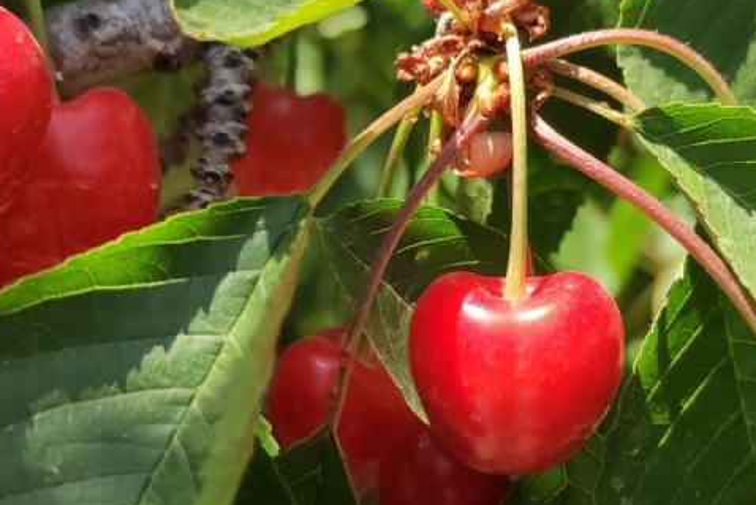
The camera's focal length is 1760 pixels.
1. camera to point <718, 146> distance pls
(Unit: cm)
Approximately 19.0 centimetres.
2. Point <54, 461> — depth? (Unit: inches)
Approximately 6.8 inches.
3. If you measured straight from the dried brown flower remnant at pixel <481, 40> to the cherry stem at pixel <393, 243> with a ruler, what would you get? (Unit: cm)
Approximately 2.8 centimetres.
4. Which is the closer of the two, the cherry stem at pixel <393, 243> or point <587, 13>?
The cherry stem at pixel <393, 243>.
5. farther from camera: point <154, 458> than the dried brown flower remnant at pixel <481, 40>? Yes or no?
No.
